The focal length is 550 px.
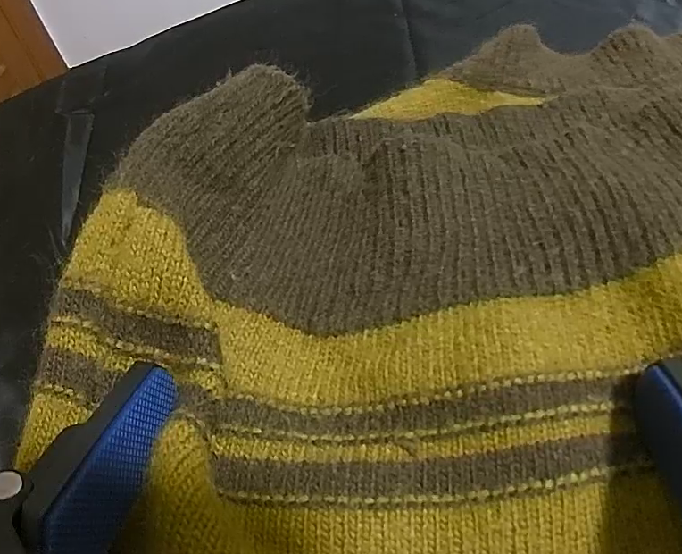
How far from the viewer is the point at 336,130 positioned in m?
0.18

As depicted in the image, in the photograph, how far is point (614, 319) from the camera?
11.1 centimetres

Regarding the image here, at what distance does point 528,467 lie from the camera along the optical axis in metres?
0.10

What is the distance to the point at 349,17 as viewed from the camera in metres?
0.31

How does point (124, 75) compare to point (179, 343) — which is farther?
point (124, 75)

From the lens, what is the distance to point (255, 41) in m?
0.32

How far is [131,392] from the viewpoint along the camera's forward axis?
10.1 centimetres

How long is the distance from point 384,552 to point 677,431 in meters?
0.06

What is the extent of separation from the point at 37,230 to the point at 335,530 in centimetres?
23.8

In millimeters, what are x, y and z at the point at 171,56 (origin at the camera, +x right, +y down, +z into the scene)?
(-113, -138, 327)

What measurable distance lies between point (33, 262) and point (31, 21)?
1.37 metres

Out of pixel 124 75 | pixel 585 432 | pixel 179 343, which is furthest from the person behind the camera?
pixel 124 75

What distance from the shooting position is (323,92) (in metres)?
0.28

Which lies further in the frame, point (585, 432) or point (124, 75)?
point (124, 75)

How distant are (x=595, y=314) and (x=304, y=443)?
0.07 metres

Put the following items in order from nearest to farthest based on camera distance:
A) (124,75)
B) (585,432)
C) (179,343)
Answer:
(585,432) → (179,343) → (124,75)

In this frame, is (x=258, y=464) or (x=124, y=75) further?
(x=124, y=75)

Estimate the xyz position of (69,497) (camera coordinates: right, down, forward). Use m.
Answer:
(-0.043, 0.035, 0.074)

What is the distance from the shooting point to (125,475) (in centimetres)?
9.2

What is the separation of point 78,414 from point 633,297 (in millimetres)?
124

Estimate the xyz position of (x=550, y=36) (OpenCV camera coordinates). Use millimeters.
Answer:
(109, -126, 258)

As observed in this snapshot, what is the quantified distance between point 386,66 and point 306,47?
0.189 ft

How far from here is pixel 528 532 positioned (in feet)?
0.31
